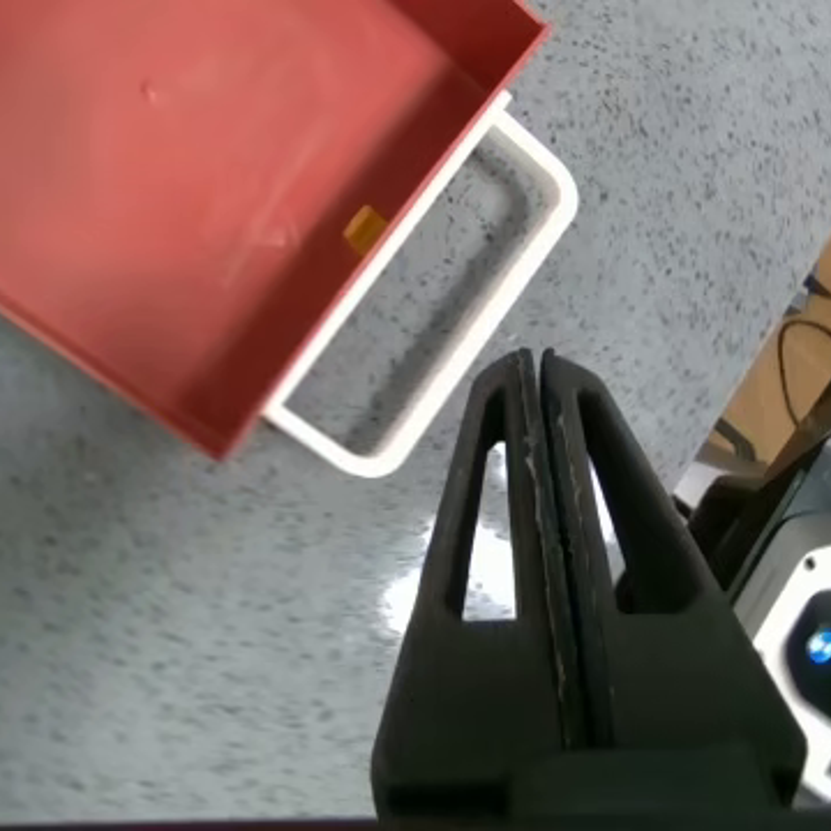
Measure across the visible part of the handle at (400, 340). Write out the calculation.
True size: about 14.8 cm
Edge pixels: (318, 453), (543, 148)
Size in pixels = sqrt((543 - 318)^2 + (453 - 148)^2) = 379 px
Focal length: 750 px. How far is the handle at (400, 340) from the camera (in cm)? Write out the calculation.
Depth = focal length * true size / size in pixels = 750 * 14.8 / 379 = 29.3 cm
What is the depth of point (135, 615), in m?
0.28
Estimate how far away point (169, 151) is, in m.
0.29
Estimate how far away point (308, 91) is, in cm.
30.2
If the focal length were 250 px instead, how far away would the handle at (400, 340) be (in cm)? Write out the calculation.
Depth = focal length * true size / size in pixels = 250 * 14.8 / 379 = 9.8 cm
